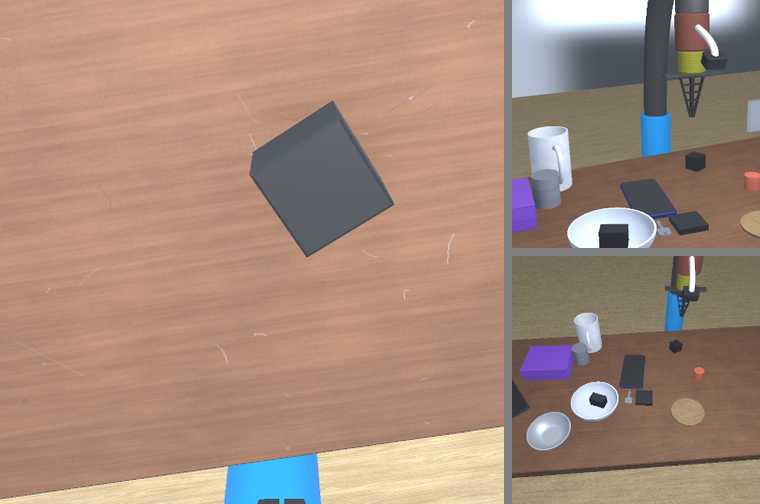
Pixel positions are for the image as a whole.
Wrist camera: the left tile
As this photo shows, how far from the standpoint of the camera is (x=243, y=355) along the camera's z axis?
25.5cm

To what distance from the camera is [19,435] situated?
0.887 ft

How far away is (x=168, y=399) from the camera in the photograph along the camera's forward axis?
0.26 m

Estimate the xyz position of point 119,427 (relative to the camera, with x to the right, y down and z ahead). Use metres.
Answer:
(-0.050, 0.067, 0.268)

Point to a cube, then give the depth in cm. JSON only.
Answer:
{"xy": [319, 179], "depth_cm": 19.8}

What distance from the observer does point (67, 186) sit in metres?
0.23

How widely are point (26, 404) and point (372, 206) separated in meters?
0.15

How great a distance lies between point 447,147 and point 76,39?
12.2 centimetres

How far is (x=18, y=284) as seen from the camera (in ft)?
0.81

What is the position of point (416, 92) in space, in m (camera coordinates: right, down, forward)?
(0.053, -0.051, 0.218)

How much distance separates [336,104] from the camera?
220mm

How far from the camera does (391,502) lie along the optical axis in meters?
1.13

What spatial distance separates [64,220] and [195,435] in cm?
9.5

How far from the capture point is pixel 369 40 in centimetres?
21.3

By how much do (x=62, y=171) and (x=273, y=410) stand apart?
11.5 centimetres
